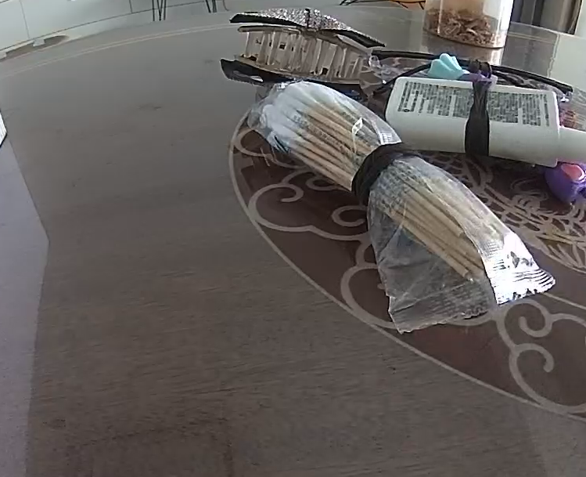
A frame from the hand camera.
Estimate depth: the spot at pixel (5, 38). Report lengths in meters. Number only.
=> 2.345
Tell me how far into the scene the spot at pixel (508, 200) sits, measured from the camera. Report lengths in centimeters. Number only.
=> 21.4
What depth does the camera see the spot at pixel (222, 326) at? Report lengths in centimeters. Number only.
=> 15.4
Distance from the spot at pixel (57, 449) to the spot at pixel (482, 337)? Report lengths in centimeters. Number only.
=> 13.9
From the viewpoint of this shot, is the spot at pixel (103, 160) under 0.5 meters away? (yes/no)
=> yes
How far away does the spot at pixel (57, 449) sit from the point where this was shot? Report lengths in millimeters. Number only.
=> 119
